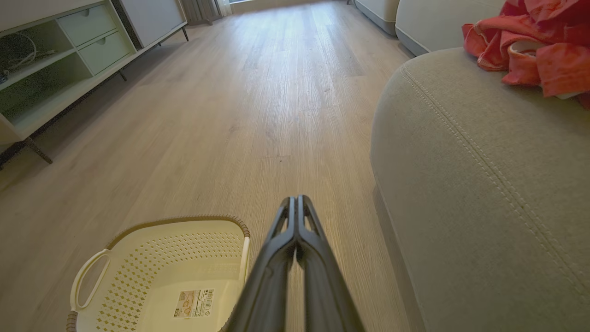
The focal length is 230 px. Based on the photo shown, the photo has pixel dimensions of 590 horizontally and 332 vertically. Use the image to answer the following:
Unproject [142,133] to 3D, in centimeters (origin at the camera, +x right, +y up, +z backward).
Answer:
(-71.1, 14.8, -105.9)

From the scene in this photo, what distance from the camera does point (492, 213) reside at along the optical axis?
199 mm

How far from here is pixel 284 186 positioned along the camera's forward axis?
2.246 feet

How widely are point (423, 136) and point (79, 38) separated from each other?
166.9cm

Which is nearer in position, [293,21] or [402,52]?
[402,52]

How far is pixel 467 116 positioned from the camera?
0.259 m

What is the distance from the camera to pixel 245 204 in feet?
2.150

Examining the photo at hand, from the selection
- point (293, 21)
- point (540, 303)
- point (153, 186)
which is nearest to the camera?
point (540, 303)

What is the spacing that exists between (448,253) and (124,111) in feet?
5.237

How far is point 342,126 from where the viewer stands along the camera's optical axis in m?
0.870

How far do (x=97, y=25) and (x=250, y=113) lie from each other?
3.622 feet

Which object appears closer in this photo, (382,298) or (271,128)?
(382,298)

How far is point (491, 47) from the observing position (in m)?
0.265

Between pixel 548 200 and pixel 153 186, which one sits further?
pixel 153 186

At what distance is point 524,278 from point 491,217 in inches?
2.05

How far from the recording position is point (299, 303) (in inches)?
17.47

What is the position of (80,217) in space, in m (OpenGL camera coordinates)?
(-0.699, -0.173, -0.722)

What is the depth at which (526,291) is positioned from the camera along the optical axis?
0.536ft

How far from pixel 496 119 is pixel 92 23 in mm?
1825

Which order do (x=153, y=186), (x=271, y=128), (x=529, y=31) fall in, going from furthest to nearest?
(x=271, y=128) → (x=153, y=186) → (x=529, y=31)

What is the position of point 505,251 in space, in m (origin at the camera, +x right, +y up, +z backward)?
(0.176, -0.072, -0.183)

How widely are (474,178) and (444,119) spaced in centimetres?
9.0

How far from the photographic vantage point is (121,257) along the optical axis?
1.442 ft
